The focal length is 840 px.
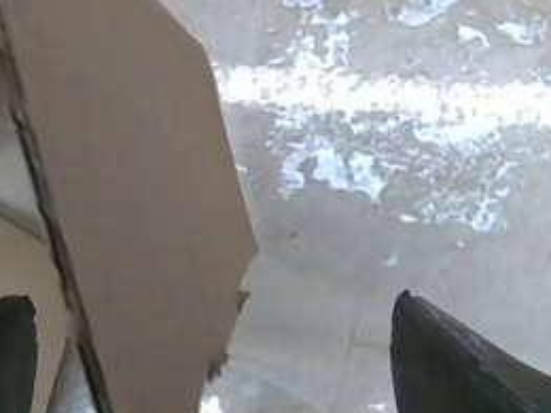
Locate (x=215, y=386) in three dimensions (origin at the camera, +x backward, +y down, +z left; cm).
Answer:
(-24.0, 5.2, 1.8)

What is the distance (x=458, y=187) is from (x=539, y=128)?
28mm

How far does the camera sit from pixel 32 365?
145 millimetres

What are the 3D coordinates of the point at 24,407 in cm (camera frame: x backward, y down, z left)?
(-13.7, 3.4, 4.2)

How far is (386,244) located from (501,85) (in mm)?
55

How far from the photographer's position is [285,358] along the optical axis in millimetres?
239

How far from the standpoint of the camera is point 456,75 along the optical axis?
23.8 cm

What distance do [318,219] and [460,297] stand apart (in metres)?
0.046

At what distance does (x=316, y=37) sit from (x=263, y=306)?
0.078 m

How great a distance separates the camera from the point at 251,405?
0.786ft

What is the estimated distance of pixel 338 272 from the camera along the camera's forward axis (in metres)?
0.239

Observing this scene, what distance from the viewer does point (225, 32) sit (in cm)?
23.7

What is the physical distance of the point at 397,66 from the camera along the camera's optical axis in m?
0.238

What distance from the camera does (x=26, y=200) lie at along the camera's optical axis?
23.8 centimetres

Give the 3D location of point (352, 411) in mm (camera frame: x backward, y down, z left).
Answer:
(-240, 59, -22)

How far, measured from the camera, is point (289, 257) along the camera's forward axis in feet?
0.783
